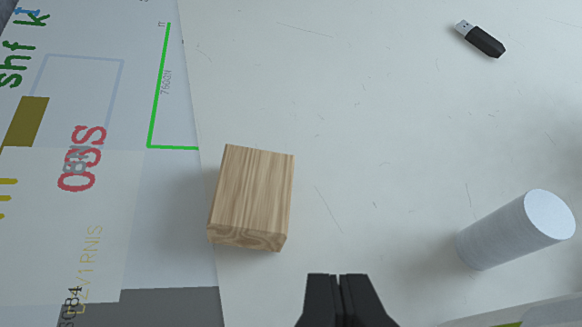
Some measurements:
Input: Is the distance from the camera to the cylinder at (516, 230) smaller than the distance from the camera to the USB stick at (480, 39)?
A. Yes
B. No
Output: A. Yes
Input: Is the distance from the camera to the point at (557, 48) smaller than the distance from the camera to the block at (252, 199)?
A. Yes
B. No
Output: B. No
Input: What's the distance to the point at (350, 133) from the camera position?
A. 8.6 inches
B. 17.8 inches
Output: A. 8.6 inches
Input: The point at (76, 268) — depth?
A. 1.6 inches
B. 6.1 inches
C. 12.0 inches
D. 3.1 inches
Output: B. 6.1 inches
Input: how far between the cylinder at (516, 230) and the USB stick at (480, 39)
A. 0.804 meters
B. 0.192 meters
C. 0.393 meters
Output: B. 0.192 meters
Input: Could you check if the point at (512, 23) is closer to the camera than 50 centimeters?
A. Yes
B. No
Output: A. Yes
